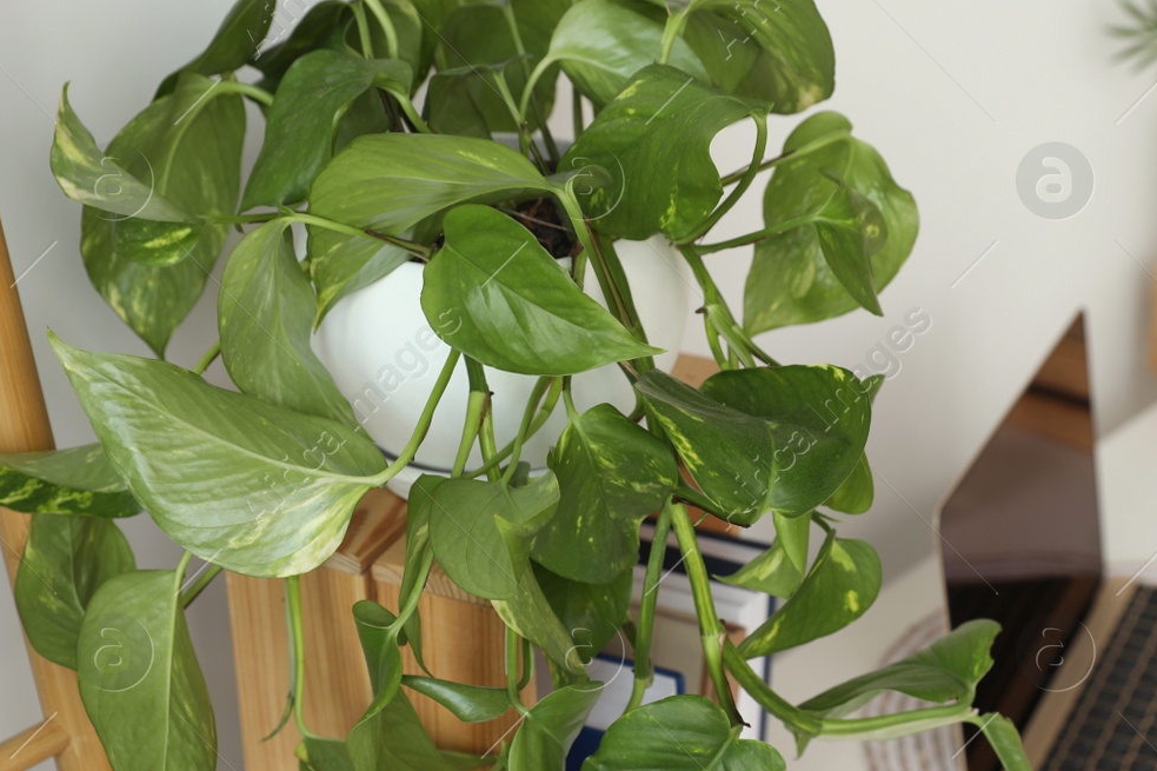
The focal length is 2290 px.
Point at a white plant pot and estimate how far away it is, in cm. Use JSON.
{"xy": [416, 357], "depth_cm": 93.1}
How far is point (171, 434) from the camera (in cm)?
83.9
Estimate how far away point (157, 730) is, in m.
0.897
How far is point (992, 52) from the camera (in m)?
1.476
